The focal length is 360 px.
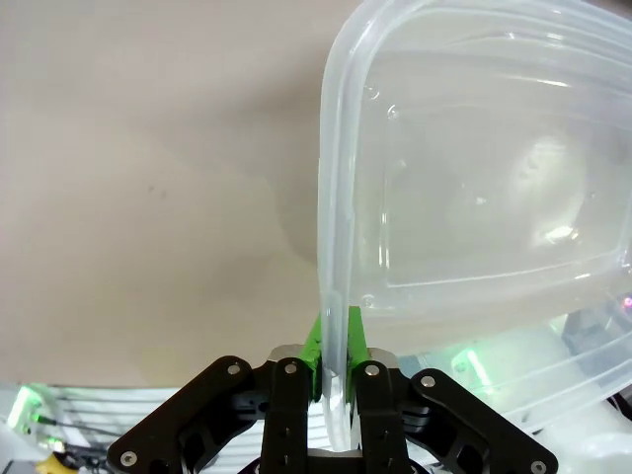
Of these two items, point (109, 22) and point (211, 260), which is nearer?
point (109, 22)

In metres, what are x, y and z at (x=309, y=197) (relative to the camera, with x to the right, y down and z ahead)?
(-0.004, -0.026, 0.205)

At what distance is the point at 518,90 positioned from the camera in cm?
17.7

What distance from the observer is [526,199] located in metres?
0.212

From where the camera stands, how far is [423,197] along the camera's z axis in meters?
0.201

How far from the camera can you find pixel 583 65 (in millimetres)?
176

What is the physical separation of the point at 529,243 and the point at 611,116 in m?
0.122

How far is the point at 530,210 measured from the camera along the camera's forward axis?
21.6cm

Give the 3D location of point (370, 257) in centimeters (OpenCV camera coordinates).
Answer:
(3.3, 0.9, 21.2)

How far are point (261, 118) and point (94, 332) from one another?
19.6 cm

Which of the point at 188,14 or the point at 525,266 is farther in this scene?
the point at 525,266

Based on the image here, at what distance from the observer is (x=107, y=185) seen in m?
0.186

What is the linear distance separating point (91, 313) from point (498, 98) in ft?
0.996

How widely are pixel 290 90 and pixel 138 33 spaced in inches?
3.63

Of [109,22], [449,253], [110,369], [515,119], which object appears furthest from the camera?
[110,369]

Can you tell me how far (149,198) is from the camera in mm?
193

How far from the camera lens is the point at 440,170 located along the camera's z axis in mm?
195

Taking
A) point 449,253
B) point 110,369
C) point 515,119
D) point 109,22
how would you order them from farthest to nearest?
1. point 110,369
2. point 449,253
3. point 515,119
4. point 109,22

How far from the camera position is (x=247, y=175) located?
0.639 ft

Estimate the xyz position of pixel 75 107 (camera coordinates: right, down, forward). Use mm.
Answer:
(-140, -78, 164)

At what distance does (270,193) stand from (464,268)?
5.37 inches

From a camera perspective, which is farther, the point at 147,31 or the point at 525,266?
the point at 525,266

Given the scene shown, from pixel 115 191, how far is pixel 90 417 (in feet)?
1.584
